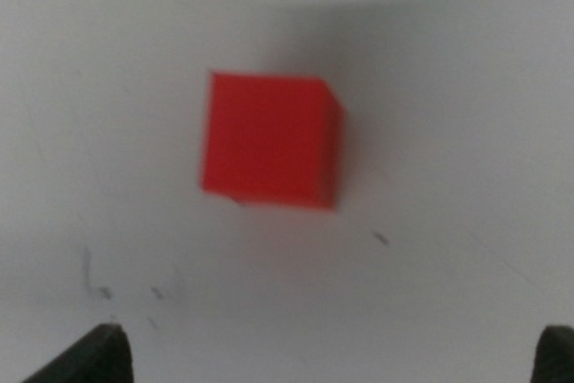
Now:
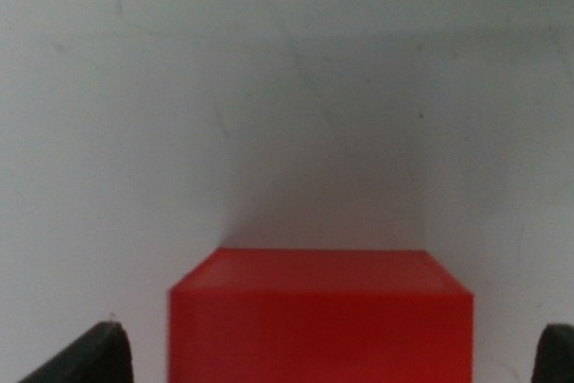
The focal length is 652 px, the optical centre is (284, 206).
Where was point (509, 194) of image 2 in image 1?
[381, 78]
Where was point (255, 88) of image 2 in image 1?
[270, 25]
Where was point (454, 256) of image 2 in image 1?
[351, 106]
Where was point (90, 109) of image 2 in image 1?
[196, 32]
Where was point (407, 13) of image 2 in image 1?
out of view
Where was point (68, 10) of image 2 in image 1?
out of view
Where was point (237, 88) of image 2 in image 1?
[262, 25]
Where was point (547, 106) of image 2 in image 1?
[403, 39]
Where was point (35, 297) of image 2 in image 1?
[159, 114]
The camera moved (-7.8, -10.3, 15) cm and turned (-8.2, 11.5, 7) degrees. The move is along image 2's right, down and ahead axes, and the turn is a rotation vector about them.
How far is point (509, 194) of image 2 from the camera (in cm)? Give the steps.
Same point in image 1: (381, 78)
Lens distortion: small
With the camera's turn undone = (381, 78) rotated by (8.2, -11.5, -7) degrees = (228, -24)
Parallax in x = 228 - 509 = -281 px
Pixels from centre = 228 - 284 = -56 px
Depth = (focal length * move right - pixels from centre * move ahead) / parallax = (652 * (-7.8) - (-56) * 15) / (-281) = (-5085.6 - (-840)) / (-281) = -4245.6 / (-281) = 15.1 cm
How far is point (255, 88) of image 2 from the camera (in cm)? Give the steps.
Same point in image 1: (270, 25)
Lens distortion: small
With the camera's turn undone = (270, 25) rotated by (8.2, -11.5, -7) degrees = (102, -76)
Parallax in y = -76 - 88 = -164 px
Pixels from centre = -76 - 206 = -282 px
Depth = (focal length * move down - pixels from centre * move ahead) / parallax = (652 * (-10.3) - (-282) * 15) / (-164) = (-6715.6 - (-4230)) / (-164) = -2485.6 / (-164) = 15.2 cm
